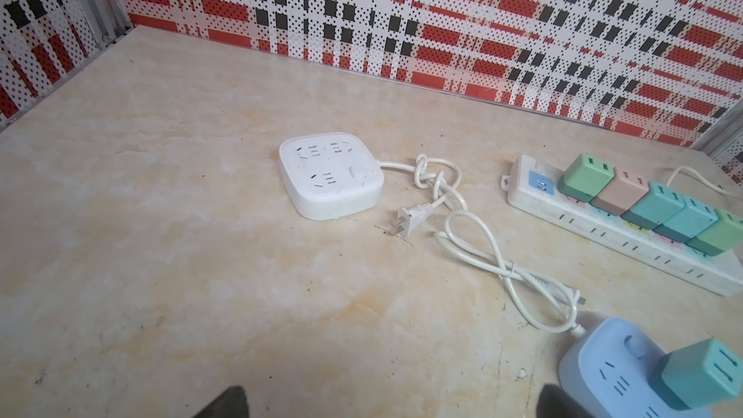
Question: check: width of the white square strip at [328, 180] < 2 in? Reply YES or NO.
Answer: NO

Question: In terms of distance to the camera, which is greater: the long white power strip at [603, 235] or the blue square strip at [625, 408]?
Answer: It would be the long white power strip.

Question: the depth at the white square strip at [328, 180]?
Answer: 11.8 in, roughly.

